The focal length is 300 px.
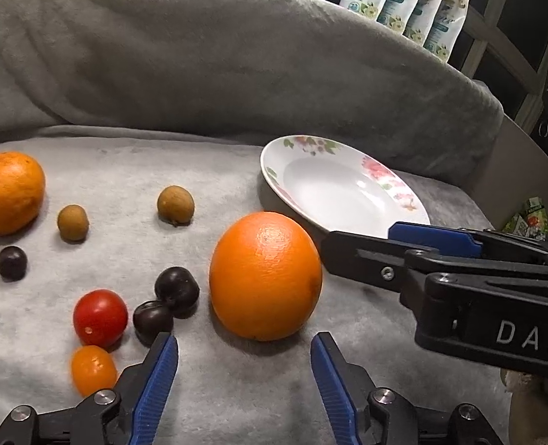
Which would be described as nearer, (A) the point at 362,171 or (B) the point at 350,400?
(B) the point at 350,400

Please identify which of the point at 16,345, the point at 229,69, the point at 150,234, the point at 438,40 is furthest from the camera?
the point at 438,40

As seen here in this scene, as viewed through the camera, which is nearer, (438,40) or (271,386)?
(271,386)

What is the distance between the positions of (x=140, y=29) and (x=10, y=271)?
0.241 meters

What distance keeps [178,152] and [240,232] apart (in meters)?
0.182

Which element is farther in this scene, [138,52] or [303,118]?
[303,118]

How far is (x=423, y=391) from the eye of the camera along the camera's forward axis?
6.39 inches

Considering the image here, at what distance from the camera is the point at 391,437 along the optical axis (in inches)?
2.18

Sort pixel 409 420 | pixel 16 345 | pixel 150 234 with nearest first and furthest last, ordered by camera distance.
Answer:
pixel 409 420, pixel 16 345, pixel 150 234

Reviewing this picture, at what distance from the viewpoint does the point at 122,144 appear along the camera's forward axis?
0.280 meters

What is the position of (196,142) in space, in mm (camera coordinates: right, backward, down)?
(-85, -319, -91)

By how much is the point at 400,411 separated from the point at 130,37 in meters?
0.332

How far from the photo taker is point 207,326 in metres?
0.162

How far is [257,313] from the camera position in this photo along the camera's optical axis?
0.138 m

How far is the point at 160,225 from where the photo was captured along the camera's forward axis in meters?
0.212

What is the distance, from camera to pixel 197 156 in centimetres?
29.5

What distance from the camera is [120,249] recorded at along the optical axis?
185 millimetres

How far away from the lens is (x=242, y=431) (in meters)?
0.119

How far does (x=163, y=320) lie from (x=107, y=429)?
88 millimetres

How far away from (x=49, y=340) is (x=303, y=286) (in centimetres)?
14.3

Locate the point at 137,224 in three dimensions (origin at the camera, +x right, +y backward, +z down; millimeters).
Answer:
(-101, -207, -1)

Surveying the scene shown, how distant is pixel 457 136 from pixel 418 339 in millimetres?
475

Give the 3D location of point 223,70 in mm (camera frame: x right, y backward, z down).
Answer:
(-48, -279, -159)
